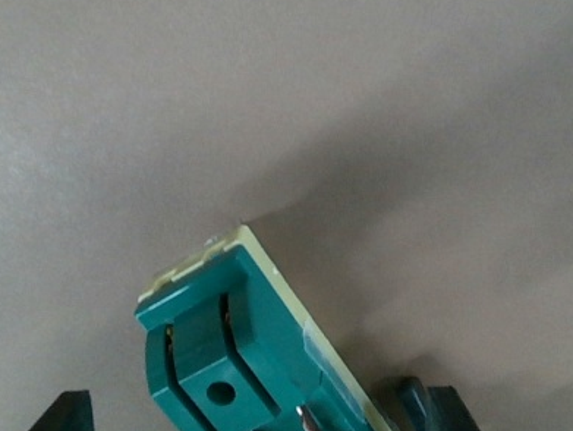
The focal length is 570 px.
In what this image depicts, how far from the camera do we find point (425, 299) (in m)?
0.21

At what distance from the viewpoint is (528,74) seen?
7.03 inches

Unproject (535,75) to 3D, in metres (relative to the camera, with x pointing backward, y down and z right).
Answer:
(-0.179, -0.045, 0.080)

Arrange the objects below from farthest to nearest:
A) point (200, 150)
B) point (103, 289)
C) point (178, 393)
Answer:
point (103, 289) > point (200, 150) > point (178, 393)

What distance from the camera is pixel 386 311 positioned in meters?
0.21

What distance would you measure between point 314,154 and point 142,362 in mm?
106

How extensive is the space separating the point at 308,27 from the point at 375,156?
48 mm

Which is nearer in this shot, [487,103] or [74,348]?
[487,103]

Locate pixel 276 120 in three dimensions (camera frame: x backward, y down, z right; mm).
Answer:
(-189, -32, -3)

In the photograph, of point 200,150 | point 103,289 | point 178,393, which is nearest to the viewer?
point 178,393

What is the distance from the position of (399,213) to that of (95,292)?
0.379 feet

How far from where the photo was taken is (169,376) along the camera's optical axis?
6.86 inches

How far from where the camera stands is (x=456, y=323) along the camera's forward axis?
0.693ft

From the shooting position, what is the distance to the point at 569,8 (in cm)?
17.1

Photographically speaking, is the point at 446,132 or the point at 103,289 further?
the point at 103,289

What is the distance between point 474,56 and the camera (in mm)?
178

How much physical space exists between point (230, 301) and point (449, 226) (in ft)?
0.26

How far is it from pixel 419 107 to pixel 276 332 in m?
0.09

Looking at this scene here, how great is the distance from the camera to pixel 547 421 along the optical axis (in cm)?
22.4

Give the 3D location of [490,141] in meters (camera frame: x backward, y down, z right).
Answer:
(-0.187, -0.025, 0.068)

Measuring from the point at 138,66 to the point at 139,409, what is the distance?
0.14m

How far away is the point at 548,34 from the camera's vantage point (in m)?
0.17

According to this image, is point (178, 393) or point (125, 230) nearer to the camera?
point (178, 393)
